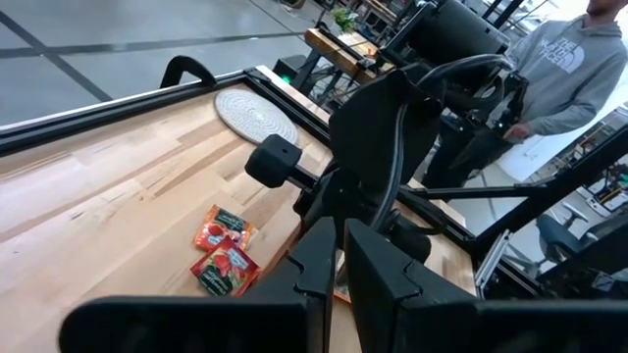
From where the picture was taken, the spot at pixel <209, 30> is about 3.28 m away.
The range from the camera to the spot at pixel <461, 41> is 0.23 m.
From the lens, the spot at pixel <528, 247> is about 3.18 m away.
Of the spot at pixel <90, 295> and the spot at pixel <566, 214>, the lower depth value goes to the spot at pixel <90, 295>.
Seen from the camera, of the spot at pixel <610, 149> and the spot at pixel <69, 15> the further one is the spot at pixel <69, 15>.
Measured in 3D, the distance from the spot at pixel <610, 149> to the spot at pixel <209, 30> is 3.49 m.
